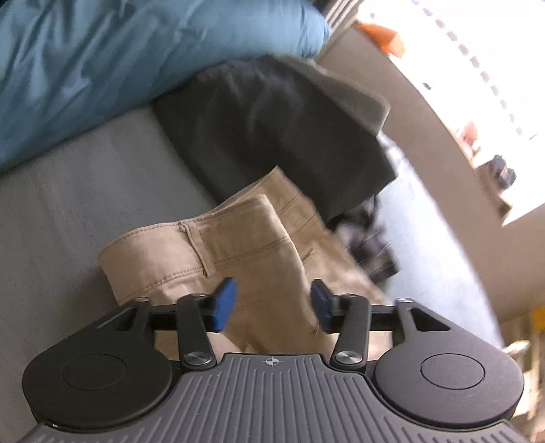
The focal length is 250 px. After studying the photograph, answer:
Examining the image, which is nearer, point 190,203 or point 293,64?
point 190,203

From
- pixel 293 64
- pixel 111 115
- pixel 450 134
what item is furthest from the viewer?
pixel 450 134

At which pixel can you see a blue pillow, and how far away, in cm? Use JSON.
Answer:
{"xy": [136, 51], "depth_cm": 17.2}

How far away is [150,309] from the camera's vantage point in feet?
0.294

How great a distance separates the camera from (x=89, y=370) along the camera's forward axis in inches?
1.89

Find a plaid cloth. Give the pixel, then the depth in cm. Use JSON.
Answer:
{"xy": [368, 239], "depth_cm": 33.5}

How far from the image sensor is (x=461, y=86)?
1228mm

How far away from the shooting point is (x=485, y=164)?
1125mm

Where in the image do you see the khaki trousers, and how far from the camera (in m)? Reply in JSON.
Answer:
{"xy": [218, 249], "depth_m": 0.177}

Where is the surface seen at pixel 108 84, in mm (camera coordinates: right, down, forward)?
(-155, -134, 180)

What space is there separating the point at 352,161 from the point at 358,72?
112.3 centimetres

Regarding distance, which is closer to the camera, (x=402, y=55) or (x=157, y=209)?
(x=157, y=209)

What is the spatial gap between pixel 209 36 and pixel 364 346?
0.301 meters

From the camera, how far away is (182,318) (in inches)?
3.31

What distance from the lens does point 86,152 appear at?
8.22 inches

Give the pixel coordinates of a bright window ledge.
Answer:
(477,85)

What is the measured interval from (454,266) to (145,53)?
743 millimetres

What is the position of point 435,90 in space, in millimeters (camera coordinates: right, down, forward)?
(1037, -859, 1220)

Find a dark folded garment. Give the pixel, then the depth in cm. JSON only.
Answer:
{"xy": [290, 130], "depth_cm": 28.6}

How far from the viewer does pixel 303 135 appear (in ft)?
0.947

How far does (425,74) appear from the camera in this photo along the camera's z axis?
116.7 cm

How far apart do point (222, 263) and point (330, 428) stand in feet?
0.475

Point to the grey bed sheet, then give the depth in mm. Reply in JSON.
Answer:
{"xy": [78, 194], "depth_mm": 192}
